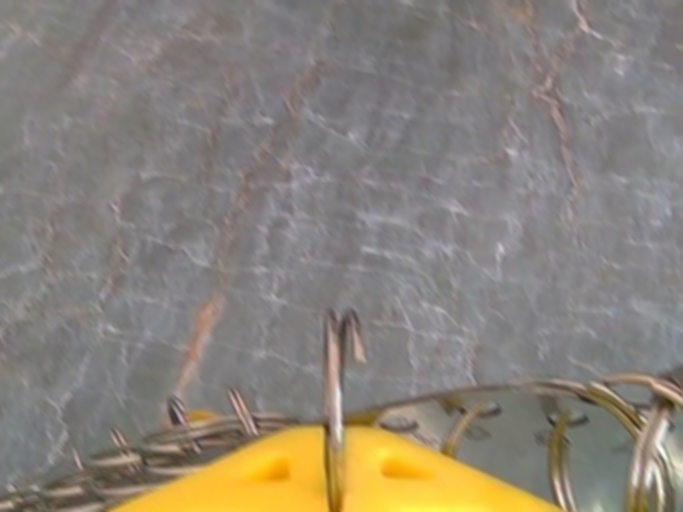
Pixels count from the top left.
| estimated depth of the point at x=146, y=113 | 28.8 cm |
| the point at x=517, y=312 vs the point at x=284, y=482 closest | the point at x=284, y=482 |
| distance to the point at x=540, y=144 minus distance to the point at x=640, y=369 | 4.3 cm |
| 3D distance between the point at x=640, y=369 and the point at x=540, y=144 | 9.0 cm |
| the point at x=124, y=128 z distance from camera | 28.4 cm |
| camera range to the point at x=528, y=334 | 26.0 cm |
